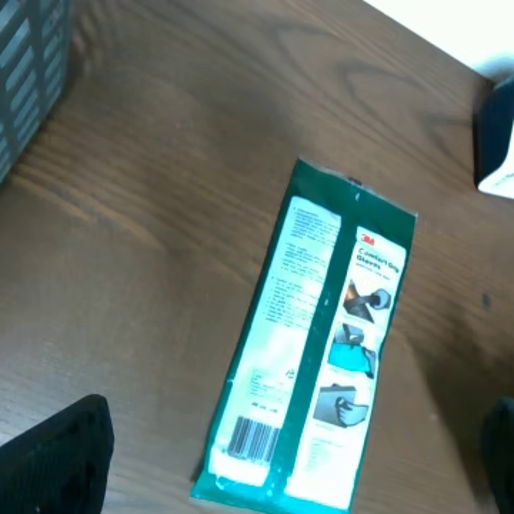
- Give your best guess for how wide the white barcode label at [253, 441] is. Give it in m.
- I'd say 0.034 m.
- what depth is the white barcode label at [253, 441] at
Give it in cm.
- I'd estimate 36.6 cm.
